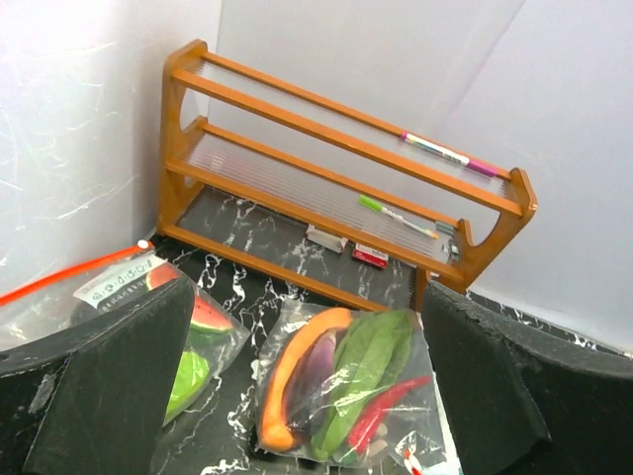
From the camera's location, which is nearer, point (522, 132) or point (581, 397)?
point (581, 397)

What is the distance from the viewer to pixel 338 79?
0.652 m

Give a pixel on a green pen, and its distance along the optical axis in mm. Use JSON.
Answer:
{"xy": [396, 215], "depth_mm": 631}

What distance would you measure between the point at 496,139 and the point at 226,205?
0.503m

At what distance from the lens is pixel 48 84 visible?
360mm

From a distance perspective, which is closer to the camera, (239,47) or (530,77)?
(530,77)

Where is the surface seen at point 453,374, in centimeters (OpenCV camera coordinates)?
(4.3, 4.0, 11.5)

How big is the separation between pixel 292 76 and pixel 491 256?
0.435m

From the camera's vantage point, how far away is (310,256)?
73.5cm

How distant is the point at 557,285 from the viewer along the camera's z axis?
2.554 feet

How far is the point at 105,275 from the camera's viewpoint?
51.9 centimetres

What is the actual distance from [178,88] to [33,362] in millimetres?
489

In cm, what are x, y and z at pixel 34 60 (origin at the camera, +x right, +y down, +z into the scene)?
(-24.1, -15.7, 33.5)

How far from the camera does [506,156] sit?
65.9 cm

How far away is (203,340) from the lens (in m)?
0.489

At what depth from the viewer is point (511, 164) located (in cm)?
66.5

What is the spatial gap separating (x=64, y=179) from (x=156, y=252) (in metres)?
0.225

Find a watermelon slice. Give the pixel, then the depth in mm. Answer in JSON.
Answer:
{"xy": [203, 315], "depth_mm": 519}

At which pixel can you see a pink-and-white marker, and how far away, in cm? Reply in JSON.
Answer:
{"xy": [445, 153], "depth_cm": 53.1}

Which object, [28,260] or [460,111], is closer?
[28,260]
